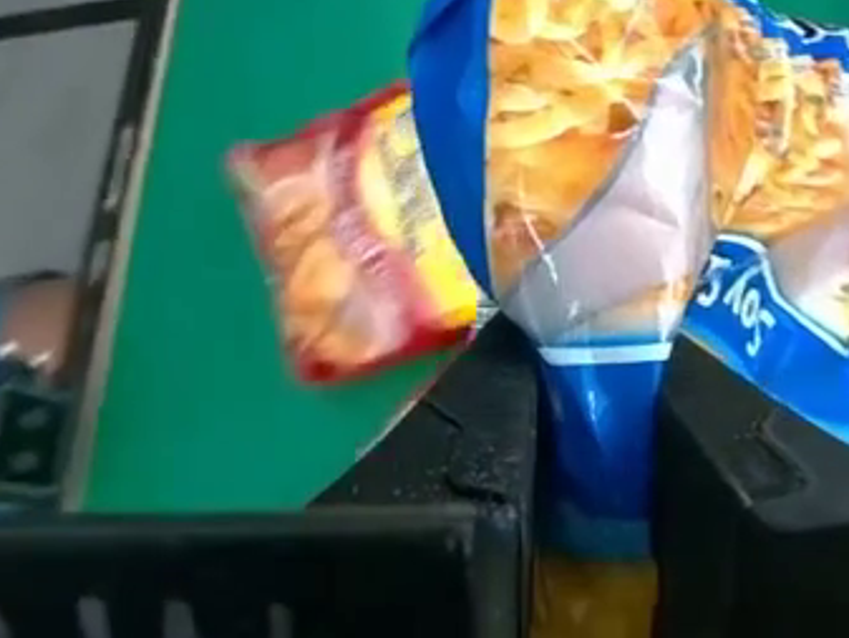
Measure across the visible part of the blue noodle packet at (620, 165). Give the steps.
Real size ≈ 3.8 cm
Endpoints: (446, 223), (752, 122)
Size in the image = sqrt((752 - 446)^2 + (223 - 122)^2) = 322 px
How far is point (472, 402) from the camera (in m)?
0.076
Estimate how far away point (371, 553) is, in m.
0.035
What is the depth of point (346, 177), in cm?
36.4
